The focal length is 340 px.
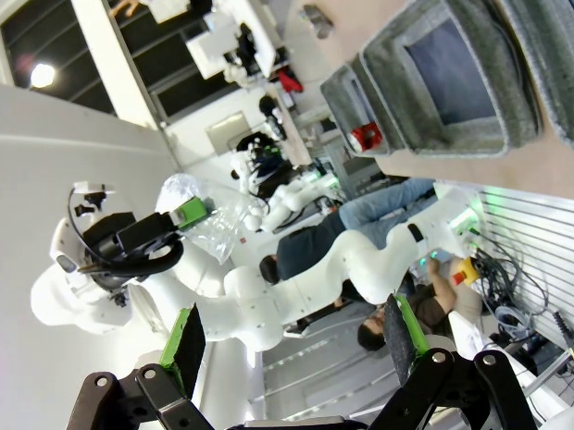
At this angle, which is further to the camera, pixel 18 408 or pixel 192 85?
pixel 192 85

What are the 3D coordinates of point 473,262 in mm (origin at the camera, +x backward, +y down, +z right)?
(-932, 142, 574)

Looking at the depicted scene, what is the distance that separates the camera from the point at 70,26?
4616mm

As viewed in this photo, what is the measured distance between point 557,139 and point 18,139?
2897 millimetres

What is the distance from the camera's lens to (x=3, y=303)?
127.4 cm

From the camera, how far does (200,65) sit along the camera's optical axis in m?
4.882

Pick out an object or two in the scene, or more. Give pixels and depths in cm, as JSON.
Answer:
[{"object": "plastic bag", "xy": [205, 217], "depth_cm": 40.2}, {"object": "baskets", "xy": [451, 129], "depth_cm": 54.6}]

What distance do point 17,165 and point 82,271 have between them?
7.362ft

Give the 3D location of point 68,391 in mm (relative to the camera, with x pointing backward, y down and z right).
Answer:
(-1403, 965, -1192)

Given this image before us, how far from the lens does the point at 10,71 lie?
4044 millimetres

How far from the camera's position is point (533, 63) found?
0.748ft

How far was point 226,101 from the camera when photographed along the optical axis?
19.614ft

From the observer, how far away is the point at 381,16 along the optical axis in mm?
557

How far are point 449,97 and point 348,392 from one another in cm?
366.4

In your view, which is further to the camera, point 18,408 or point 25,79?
point 25,79

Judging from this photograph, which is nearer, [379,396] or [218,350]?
[379,396]

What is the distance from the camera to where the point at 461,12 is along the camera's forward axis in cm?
29.4

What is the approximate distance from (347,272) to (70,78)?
20.296ft
